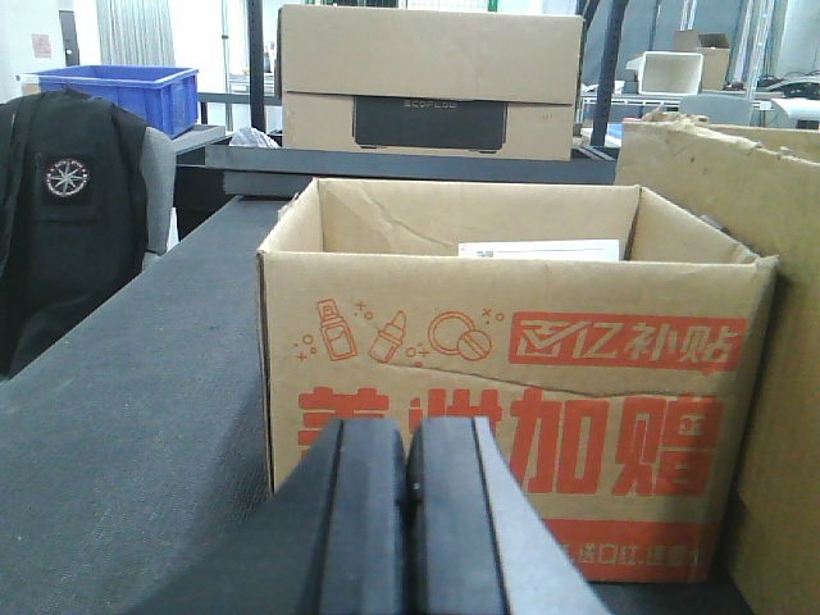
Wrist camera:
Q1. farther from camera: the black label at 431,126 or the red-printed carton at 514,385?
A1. black label

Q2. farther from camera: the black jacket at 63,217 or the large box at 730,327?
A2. black jacket

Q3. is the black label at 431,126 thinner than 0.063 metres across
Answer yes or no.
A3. no

